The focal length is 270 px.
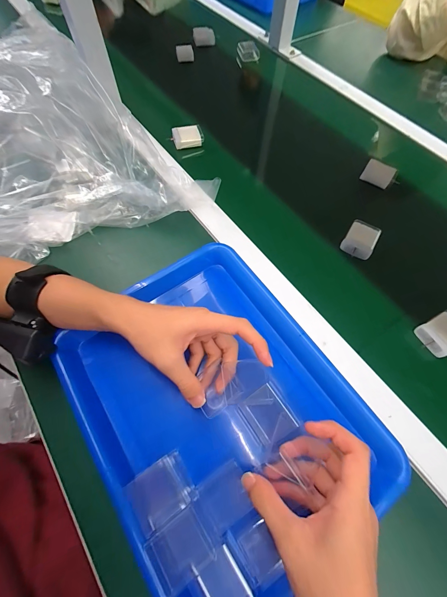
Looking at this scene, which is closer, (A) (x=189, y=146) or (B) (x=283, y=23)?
(A) (x=189, y=146)

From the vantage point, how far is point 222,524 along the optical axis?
0.242 metres

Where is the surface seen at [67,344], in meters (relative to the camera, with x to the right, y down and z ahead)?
(-0.180, 0.053, 0.308)

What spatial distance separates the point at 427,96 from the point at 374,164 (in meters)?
0.326

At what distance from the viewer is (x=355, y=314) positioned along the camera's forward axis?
34.8 centimetres

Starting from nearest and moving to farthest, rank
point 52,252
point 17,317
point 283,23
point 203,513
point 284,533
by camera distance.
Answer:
point 284,533 → point 203,513 → point 17,317 → point 52,252 → point 283,23

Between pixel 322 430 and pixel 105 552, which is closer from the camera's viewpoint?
pixel 322 430

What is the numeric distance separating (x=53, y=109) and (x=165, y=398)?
44.3 cm

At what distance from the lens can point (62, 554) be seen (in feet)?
1.074

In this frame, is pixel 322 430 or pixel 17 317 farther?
pixel 17 317

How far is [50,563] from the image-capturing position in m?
0.321

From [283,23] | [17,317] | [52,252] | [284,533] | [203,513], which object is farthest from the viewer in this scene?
[283,23]

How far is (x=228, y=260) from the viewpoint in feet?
1.148

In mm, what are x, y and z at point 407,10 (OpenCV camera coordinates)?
(383, -599, 553)

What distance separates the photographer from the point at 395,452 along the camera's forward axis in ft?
0.848

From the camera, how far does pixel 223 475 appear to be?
0.262m

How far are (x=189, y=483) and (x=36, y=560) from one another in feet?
0.804

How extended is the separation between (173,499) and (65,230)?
0.363 m

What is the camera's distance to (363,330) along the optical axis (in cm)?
33.7

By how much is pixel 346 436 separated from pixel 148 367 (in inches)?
8.67

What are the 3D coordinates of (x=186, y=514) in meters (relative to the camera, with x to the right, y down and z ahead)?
(-0.035, 0.199, 0.245)

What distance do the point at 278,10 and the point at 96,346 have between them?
2.573ft

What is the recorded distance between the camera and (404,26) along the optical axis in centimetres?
57.0
